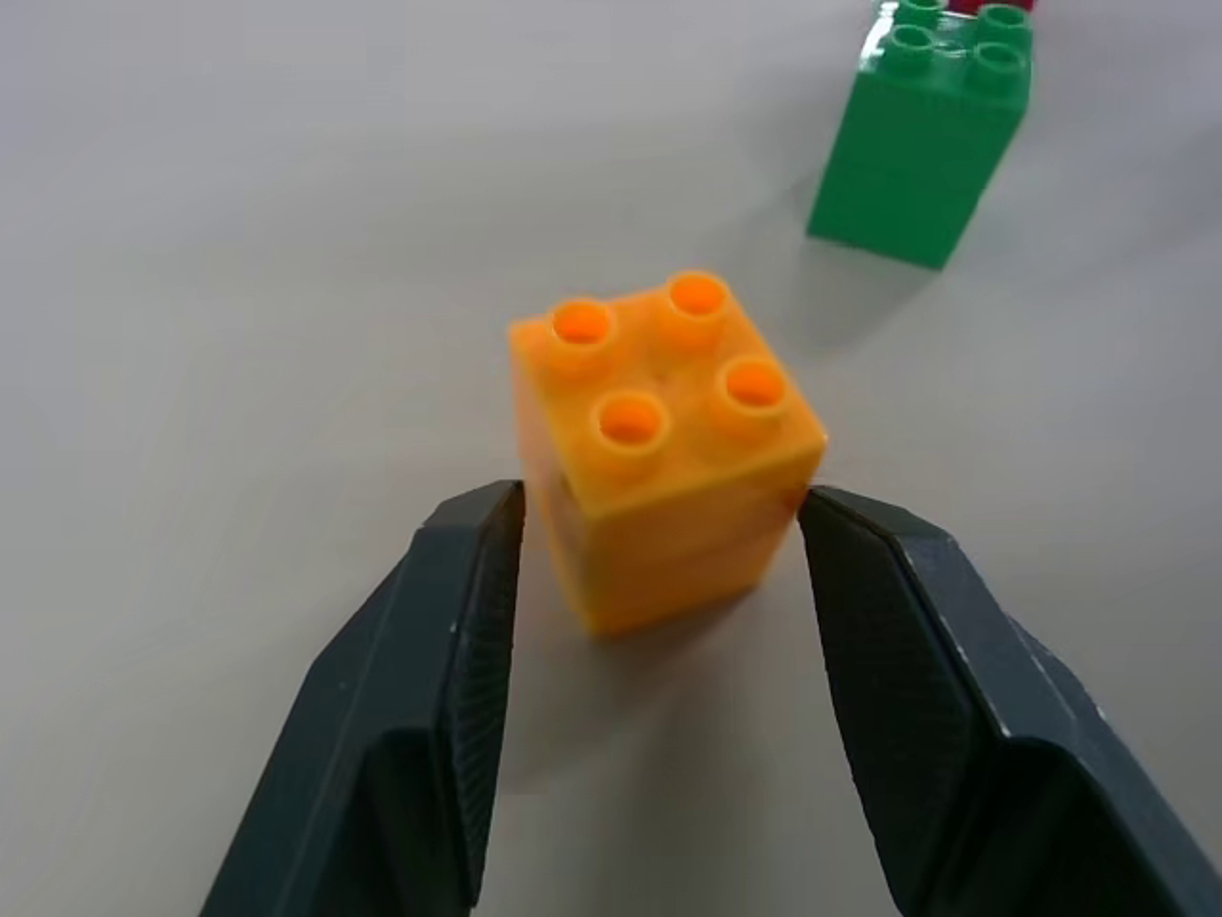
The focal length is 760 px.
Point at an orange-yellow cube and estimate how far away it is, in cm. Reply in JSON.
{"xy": [665, 442], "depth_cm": 8.3}
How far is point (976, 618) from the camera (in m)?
0.065
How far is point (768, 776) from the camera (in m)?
0.090
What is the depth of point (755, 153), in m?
0.176
